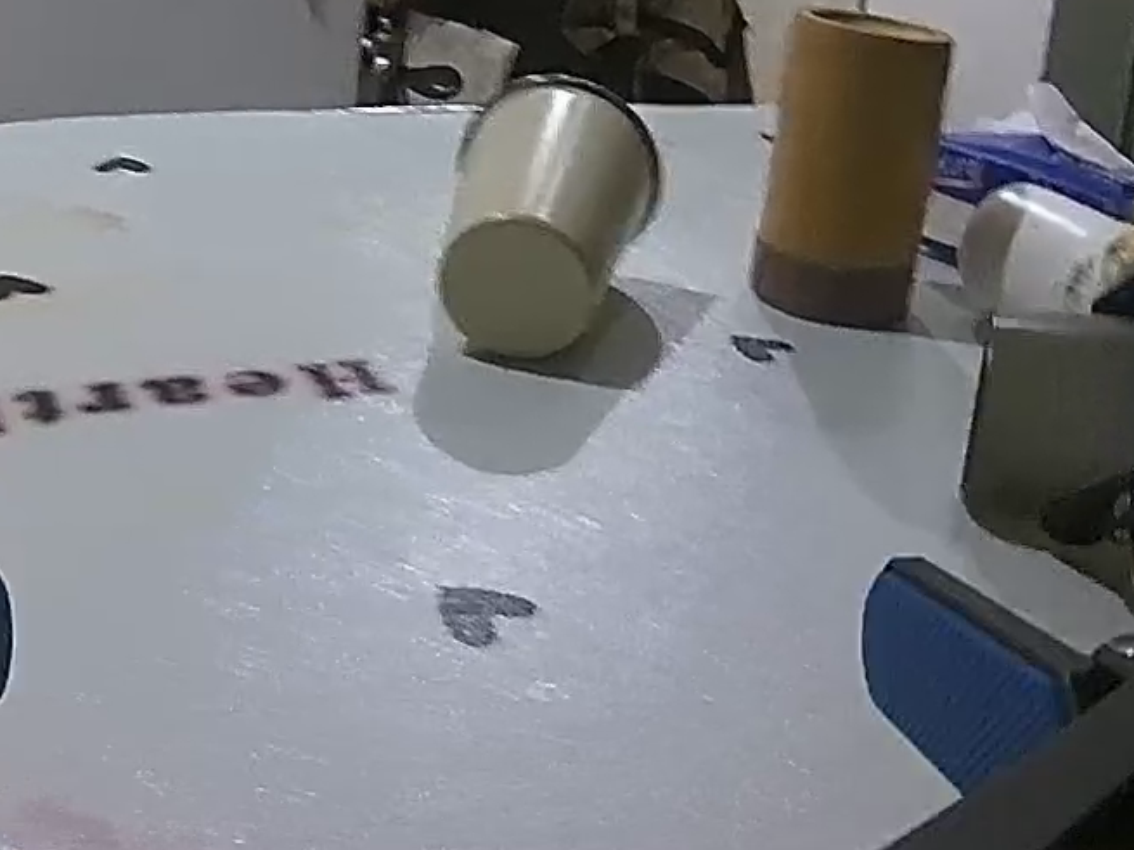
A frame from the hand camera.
Query: If the arm picks up objects in order from the right of the image to the left, which does it grab first, the cream metal cup or the white bottle at x=1056, y=255?
Result: the white bottle
Query: To centre the brown cylinder at x=849, y=168 in the photo, should the brown cylinder at x=849, y=168 be slid right or left, as seen from the camera?
Result: left
Query: To widen the gap between the cream metal cup and the white bottle at x=1056, y=255 by moving only the cream metal cup, should it be shoved left or right in the image?
Result: left
